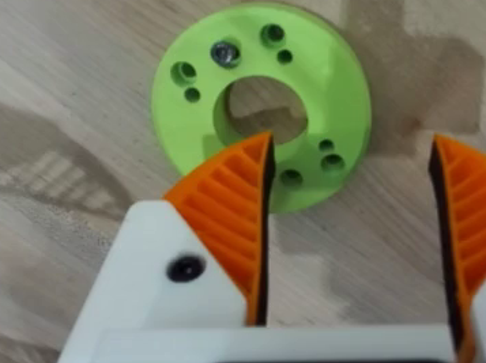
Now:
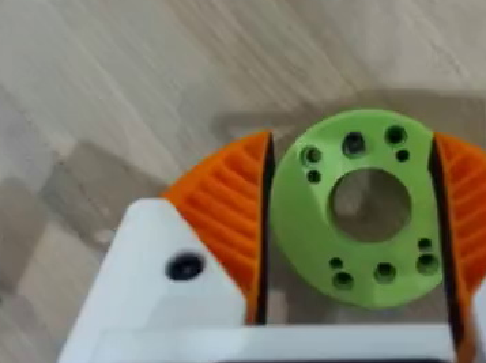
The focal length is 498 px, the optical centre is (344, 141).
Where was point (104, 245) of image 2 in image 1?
[7, 190]
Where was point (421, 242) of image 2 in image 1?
[322, 143]
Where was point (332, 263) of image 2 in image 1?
hidden
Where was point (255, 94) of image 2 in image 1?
[108, 3]
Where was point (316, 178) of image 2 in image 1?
[195, 96]
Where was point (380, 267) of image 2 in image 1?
[285, 172]
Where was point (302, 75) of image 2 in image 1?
out of view
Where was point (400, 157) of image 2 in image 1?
[282, 58]
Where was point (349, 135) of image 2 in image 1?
[220, 42]
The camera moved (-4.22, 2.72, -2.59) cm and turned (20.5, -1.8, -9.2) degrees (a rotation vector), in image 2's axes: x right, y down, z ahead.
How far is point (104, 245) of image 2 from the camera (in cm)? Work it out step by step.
In image 1: (7, 190)
Lens distortion: small
Without the rotation = (7, 190) rotated by (-20.5, 1.8, 9.2) degrees = (-16, 321)
Shift in x = -16 − 104 = -120 px
Pixels from centre = -16 − 344 = -360 px
Depth = (focal length × move right − pixels from centre × move ahead) / shift = (498 × (-4.22) − (-360) × (-2.59)) / (-120) = (-2101.56 − 932.4) / (-120) = -3033.96 / (-120) = 25.3 cm
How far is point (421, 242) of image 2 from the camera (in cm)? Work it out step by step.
In image 1: (322, 143)
Lens distortion: small
Without the rotation = (322, 143) rotated by (-20.5, 1.8, 9.2) degrees = (322, 326)
Shift in x = 322 − 421 = -99 px
Pixels from centre = 322 − 344 = -22 px
Depth = (focal length × move right − pixels from centre × move ahead) / shift = (498 × (-4.22) − (-22) × (-2.59)) / (-99) = (-2101.56 − 56.98) / (-99) = -2158.54 / (-99) = 21.8 cm
